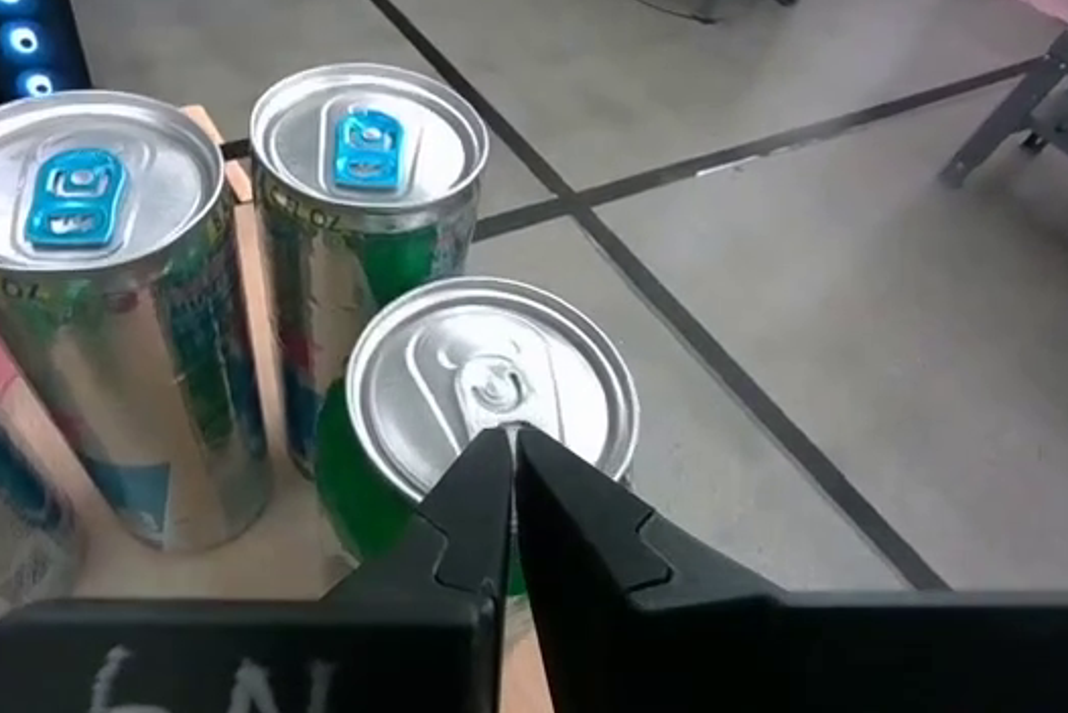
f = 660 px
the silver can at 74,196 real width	5.2 centimetres
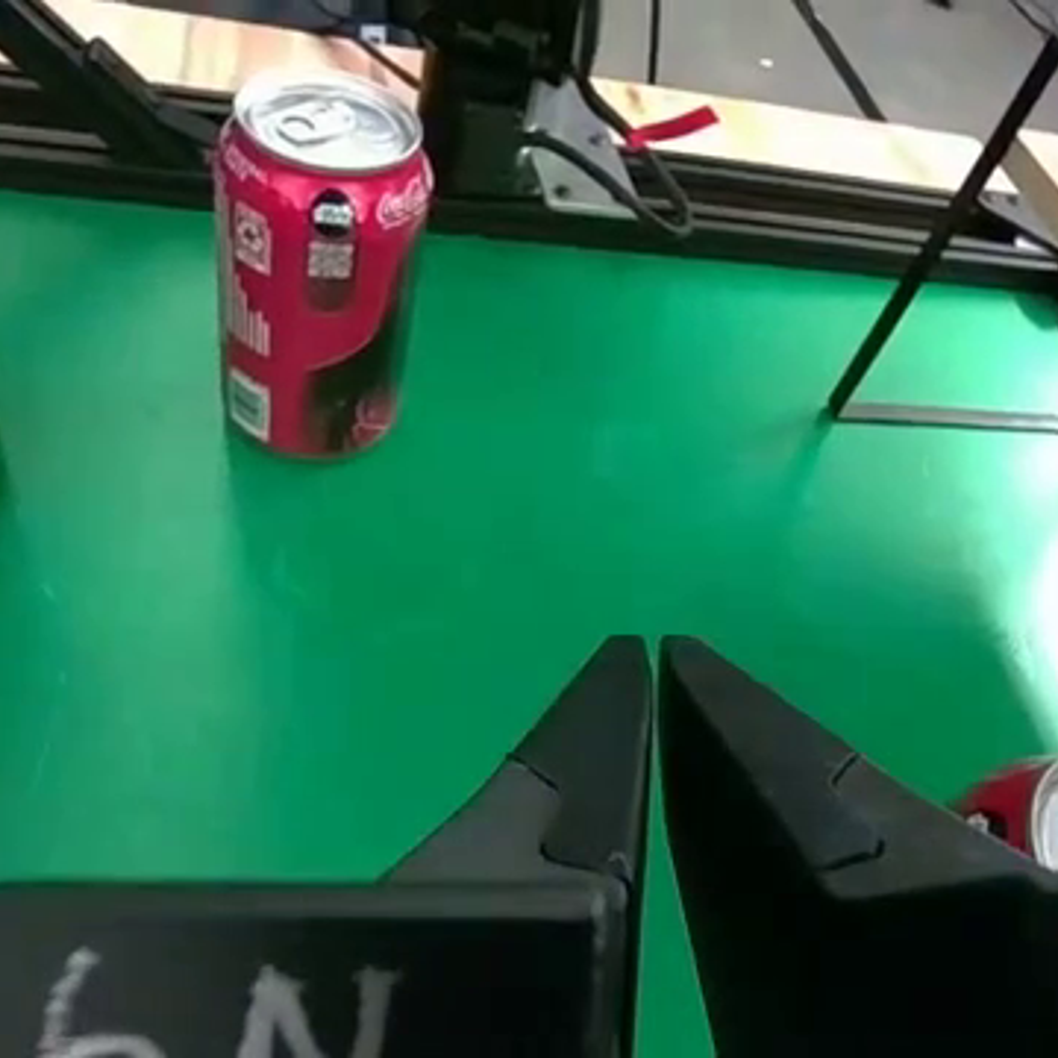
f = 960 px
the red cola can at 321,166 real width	5.7 centimetres
